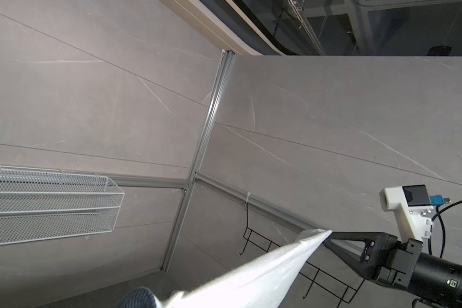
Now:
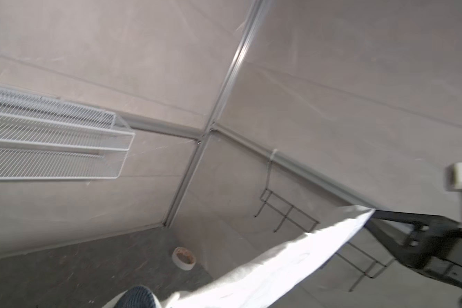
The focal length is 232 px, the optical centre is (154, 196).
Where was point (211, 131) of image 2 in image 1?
[194, 179]
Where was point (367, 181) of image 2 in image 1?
[327, 215]
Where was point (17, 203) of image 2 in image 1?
[25, 261]
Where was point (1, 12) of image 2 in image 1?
[16, 116]
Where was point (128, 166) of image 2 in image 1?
[123, 218]
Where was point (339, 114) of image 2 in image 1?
[295, 161]
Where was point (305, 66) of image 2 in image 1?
[262, 124]
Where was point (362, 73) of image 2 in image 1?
[306, 128]
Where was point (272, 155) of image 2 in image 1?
[247, 198]
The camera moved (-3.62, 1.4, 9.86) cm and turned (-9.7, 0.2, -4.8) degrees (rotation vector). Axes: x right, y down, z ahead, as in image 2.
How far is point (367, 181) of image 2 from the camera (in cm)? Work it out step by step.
In image 1: (327, 215)
Lens distortion: small
Without the rotation = (327, 215) rotated by (9.7, -0.2, 4.8) degrees = (324, 190)
Disparity in x = 324 - 367 = -43 px
Pixels from centre = 324 - 154 = 170 px
Depth = (focal length × move right - pixels from centre × move ahead) / disparity = (232 × (-3.62) - 170 × 9.86) / (-43) = (-839.84 - 1676.2) / (-43) = -2516.04 / (-43) = 58.5 cm
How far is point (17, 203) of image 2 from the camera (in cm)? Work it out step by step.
In image 1: (25, 261)
Lens distortion: small
Without the rotation = (25, 261) rotated by (9.7, -0.2, 4.8) degrees = (24, 210)
Disparity in x = 24 - 17 = 7 px, too small to triangulate
Estimated depth ≈ 63.4 cm
